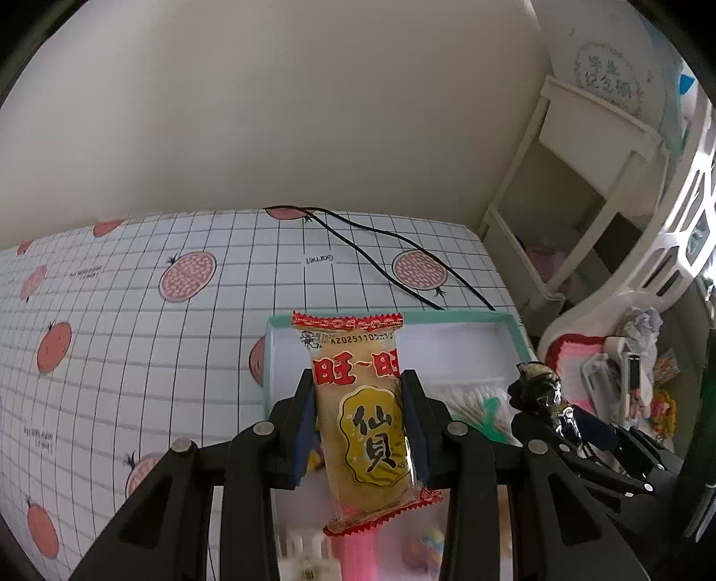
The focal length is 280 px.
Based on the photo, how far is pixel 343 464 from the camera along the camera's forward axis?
0.323 ft

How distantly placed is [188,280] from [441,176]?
1.312 ft

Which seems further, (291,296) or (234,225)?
(234,225)

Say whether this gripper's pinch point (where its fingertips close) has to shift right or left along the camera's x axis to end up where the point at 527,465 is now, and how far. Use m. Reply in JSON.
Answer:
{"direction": "right", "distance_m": 0.050}

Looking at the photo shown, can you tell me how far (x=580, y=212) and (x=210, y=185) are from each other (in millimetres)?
740

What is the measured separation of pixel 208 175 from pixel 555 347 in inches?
20.99

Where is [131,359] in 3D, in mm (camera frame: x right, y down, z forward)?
(-205, 47, 187)

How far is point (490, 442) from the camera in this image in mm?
72

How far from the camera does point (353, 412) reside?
10.6cm

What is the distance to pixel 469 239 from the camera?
1.225ft

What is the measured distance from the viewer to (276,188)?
39.4cm

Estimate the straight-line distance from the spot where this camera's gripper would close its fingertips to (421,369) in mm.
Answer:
115

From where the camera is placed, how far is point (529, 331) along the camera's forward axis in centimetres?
36.7

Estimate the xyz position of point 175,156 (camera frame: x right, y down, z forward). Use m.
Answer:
(-0.276, -0.231, 0.306)

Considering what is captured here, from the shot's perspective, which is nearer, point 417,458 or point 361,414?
point 417,458

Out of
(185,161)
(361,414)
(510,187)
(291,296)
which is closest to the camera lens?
(361,414)

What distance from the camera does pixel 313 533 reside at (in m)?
0.142

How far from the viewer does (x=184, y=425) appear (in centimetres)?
17.0

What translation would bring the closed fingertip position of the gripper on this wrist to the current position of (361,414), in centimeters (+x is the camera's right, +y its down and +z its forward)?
(0.2, 0.8, -2.5)

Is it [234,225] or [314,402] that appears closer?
[314,402]

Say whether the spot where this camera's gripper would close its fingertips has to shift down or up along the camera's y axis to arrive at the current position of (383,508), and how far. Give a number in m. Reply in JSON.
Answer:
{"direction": "down", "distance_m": 0.049}

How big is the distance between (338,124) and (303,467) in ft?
1.297

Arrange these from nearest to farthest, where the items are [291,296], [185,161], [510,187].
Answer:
[291,296] < [185,161] < [510,187]

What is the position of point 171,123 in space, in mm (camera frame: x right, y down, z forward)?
(-267, -265, 262)

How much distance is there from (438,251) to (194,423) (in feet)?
1.076

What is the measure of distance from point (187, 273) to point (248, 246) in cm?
7.7

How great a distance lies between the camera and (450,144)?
1.177 feet
